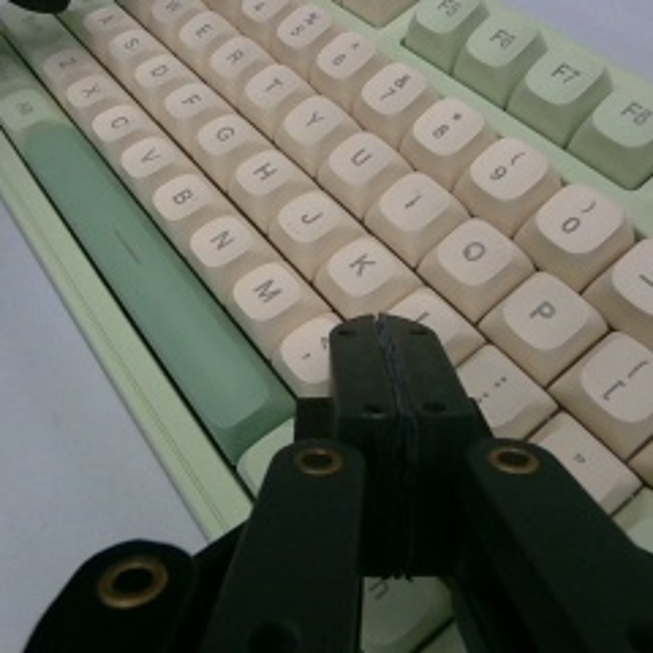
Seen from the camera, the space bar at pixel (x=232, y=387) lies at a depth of 12.1 centimetres.
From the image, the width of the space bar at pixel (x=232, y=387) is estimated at 1.7 centimetres.
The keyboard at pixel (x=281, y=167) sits 14.5 centimetres from the camera.
